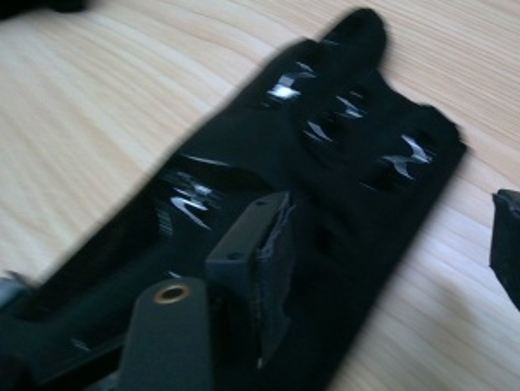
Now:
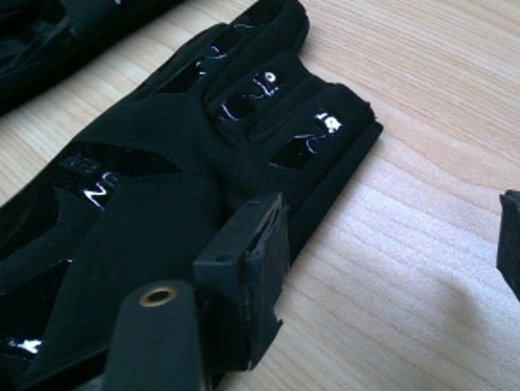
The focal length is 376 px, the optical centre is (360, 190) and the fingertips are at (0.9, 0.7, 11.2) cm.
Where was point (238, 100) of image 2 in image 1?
[329, 120]
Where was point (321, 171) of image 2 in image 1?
[409, 193]
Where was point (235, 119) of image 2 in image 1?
[327, 139]
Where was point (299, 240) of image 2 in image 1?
[388, 262]
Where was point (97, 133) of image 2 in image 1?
[193, 148]
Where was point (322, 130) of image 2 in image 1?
[410, 151]
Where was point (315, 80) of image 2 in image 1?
[400, 99]
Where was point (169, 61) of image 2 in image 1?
[255, 74]
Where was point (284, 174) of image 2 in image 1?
[375, 196]
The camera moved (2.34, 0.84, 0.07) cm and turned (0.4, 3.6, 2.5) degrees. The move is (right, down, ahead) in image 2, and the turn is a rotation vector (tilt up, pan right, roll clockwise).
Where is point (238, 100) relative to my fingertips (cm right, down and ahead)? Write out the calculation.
Match in image 1: (329, 120)
Lens distortion: small
With the camera's turn undone = (329, 120) rotated by (-0.4, -3.6, -2.5) degrees = (302, 124)
Disparity in x = 302 - 238 = 64 px
Pixels from centre = 302 - 360 = -58 px
Depth = (focal length * move right - pixels from centre * move ahead) / disparity = (376 * 2.34 - (-58) * 0.07) / 64 = (879.84 - (-4.06)) / 64 = 883.9 / 64 = 13.8 cm
Right of the camera = (x - centre x) * depth / focal length = (238 - 360) * 13.8 / 376 = -4.5 cm
Down from the camera = (y - centre y) * depth / focal length = (100 - 190) * 13.8 / 376 = -3.3 cm
From the fingertips = (right, down, depth) - fingertips = (-4.5, -3.3, 13.8) - (0.9, 0.7, 11.2) = (-5.4, -4.0, 2.6) cm
Would closing now pinch that exact spot? no
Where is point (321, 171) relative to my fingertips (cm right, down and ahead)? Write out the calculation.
Match in image 1: (409, 193)
Lens distortion: small
With the camera's turn undone = (409, 193) rotated by (-0.4, -3.6, -2.5) degrees = (385, 194)
Disparity in x = 385 - 321 = 64 px
Pixels from centre = 385 - 360 = 25 px
Depth = (focal length * move right - pixels from centre * move ahead) / disparity = (376 * 2.34 - 25 * 0.07) / 64 = (879.84 - 1.75) / 64 = 878.09 / 64 = 13.7 cm
Right of the camera = (x - centre x) * depth / focal length = (321 - 360) * 13.7 / 376 = -1.4 cm
Down from the camera = (y - centre y) * depth / focal length = (171 - 190) * 13.7 / 376 = -0.7 cm
From the fingertips = (right, down, depth) - fingertips = (-1.4, -0.7, 13.7) - (0.9, 0.7, 11.2) = (-2.3, -1.4, 2.5) cm
Would closing now pinch that exact spot? no
